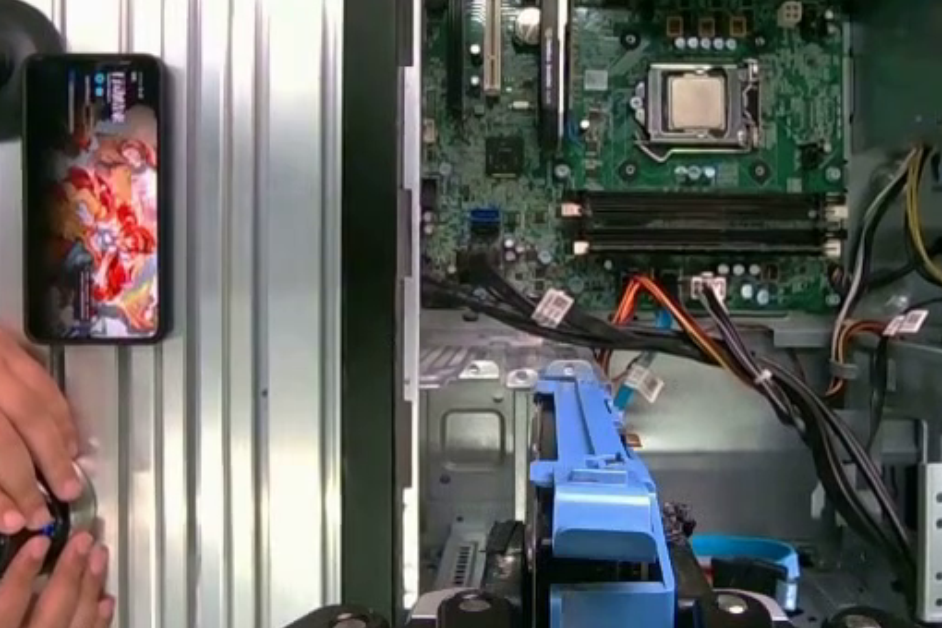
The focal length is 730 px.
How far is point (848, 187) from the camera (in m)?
0.431
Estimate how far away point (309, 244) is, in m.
0.429
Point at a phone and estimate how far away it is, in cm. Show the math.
Position in the image: (95, 109)
Edge pixels: (96, 56), (96, 342)
Size in the image = 342 − 56 = 286 px
Actual size ≈ 16.3 cm
Distance from the camera = focal length × actual size ÷ size in the image = 730 × 16.3 ÷ 286 = 41.6 cm
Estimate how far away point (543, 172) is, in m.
0.415
